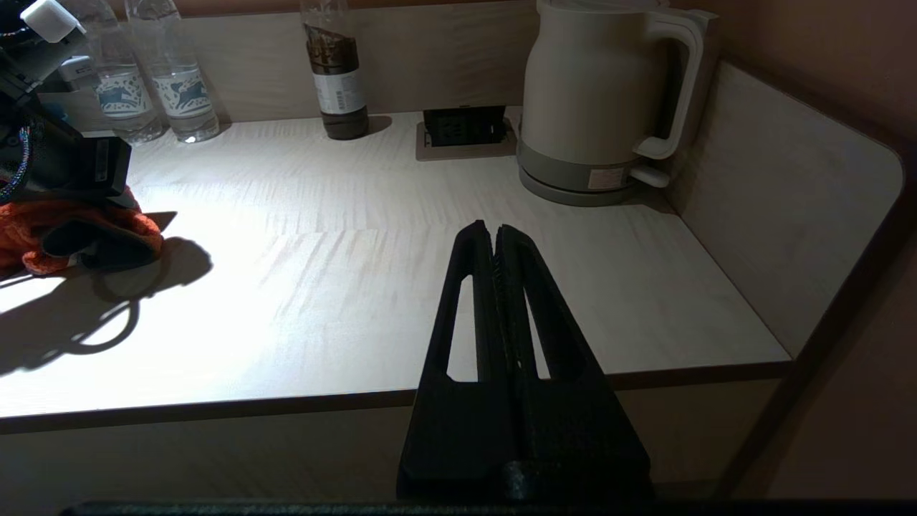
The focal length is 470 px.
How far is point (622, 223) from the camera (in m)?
0.47
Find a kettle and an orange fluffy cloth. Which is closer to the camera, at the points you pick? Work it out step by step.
Kettle: at (590, 149), depth ≈ 45.5 cm
Orange fluffy cloth: at (59, 230), depth ≈ 38.1 cm
Comparison: 38.1 < 45.5
Answer: orange fluffy cloth
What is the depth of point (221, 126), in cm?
71.5
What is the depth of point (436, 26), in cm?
65.5
